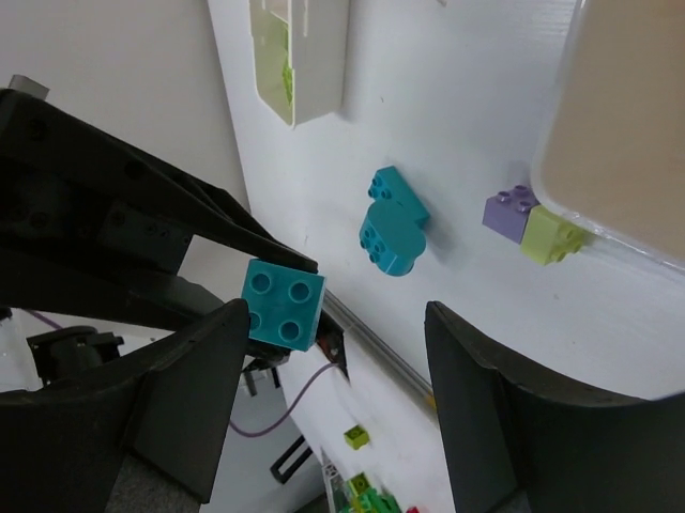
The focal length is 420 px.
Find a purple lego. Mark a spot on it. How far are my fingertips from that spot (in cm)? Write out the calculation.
Where the fingertips would meet: at (335, 307), depth ≈ 14.9 cm
Purple lego: at (507, 208), depth ≈ 26.1 cm
Forward = object depth − fingertip depth = 26.1 − 14.9 = 11.2 cm
Right of the fingertips ≈ 10.3 cm
Down from the fingertips ≈ -4.7 cm
Total distance = √(forward² + right² + down²) = √(11.2² + 10.3² + (-4.7)²) = 15.9 cm
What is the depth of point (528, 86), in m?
0.254
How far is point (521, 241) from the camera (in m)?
0.258
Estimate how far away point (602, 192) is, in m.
0.163
